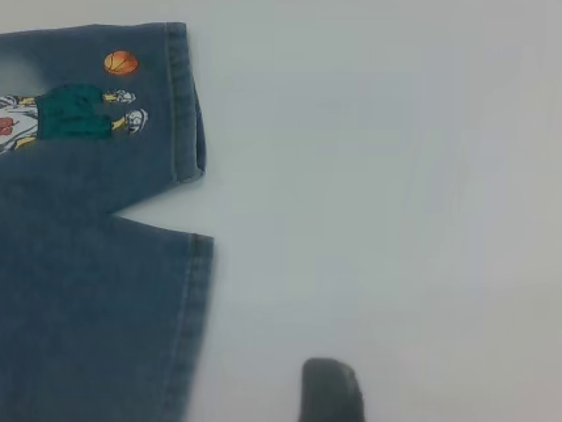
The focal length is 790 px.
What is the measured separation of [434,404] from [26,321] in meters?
0.247

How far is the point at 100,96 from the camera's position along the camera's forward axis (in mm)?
619

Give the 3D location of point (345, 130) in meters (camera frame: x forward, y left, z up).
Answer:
(0.583, -0.047, 0.059)

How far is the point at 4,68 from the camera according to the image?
2.109 feet

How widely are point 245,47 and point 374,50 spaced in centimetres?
10.3

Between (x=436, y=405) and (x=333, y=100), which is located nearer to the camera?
(x=436, y=405)

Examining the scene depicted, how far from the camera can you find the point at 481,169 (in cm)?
55.3

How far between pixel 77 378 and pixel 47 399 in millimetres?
20

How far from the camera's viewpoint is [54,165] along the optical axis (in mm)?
570

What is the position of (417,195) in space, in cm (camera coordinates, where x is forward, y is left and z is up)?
(54.2, -9.1, 1.0)

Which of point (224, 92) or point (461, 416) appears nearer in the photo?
point (461, 416)

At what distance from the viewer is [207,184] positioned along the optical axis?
0.558 metres

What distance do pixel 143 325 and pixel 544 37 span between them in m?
0.381

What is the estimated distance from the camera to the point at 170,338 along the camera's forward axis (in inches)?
18.90

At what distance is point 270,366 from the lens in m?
0.468

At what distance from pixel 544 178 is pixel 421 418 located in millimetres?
471

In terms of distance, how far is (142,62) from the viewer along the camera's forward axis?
64.3 centimetres

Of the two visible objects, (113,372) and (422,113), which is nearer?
(113,372)

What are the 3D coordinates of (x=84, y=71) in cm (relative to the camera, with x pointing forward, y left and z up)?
(63.9, 16.0, 11.4)

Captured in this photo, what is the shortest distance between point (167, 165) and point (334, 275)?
0.495ft

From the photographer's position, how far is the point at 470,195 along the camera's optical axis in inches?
21.24
